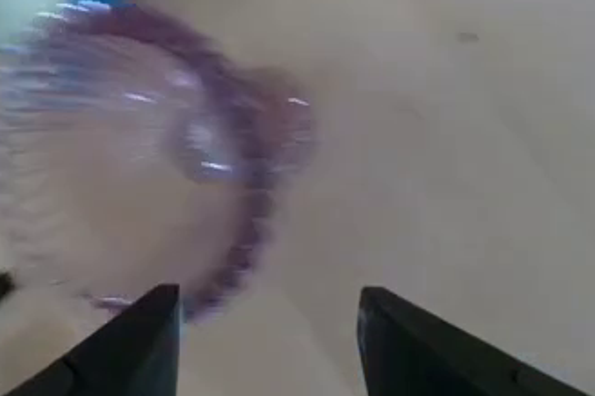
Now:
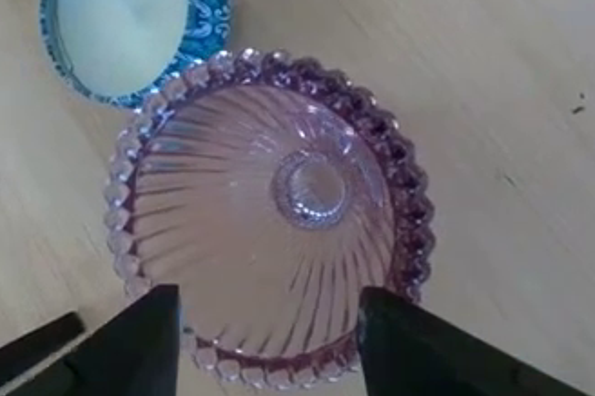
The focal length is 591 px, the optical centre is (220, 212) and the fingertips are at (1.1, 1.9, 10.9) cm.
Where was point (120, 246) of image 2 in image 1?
[2, 206]
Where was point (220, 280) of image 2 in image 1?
[119, 236]
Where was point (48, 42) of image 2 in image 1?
out of view
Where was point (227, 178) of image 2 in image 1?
[106, 135]
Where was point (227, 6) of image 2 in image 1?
out of view
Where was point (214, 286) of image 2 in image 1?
[114, 242]
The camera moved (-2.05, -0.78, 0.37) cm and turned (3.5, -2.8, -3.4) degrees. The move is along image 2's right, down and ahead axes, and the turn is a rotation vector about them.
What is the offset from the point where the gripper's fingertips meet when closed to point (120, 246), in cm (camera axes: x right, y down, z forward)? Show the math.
In image 1: (2, 206)
Lens distortion: small
With the camera's turn undone = (2, 206) rotated by (-3.5, 2.8, 3.4) degrees = (34, 230)
Parallax in x = 34 − 120 = -86 px
Pixels from centre = 34 − 220 = -186 px
Depth = (focal length × move right − pixels from centre × move ahead) / parallax = (591 × (-2.05) − (-186) × 0.37) / (-86) = (-1211.55 − (-68.82)) / (-86) = -1142.73 / (-86) = 13.3 cm
Right of the camera = (x − centre x) × depth / focal length = (120 − 220) × 13.3 / 591 = -2.3 cm
Down from the camera = (y − centre y) × depth / focal length = (246 − 212) × 13.3 / 591 = 0.8 cm
From the fingertips = (right, down, depth) − fingertips = (-2.3, 0.8, 13.3) − (1.1, 1.9, 10.9) = (-3.4, -1.1, 2.4) cm
Would closing now pinch that exact spot? no
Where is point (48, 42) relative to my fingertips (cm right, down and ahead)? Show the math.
In image 1: out of view, so can't triangulate
Depth ≈ 19.9 cm
Right of the camera = (x − centre x) × depth / focal length = (48 − 220) × 19.9 / 591 = -5.8 cm
Down from the camera = (y − centre y) × depth / focal length = (42 − 212) × 19.9 / 591 = -5.7 cm
From the fingertips = (right, down, depth) − fingertips = (-5.8, -5.7, 19.9) − (1.1, 1.9, 10.9) = (-6.9, -7.6, 9.0) cm
Would closing now pinch that exact spot? no
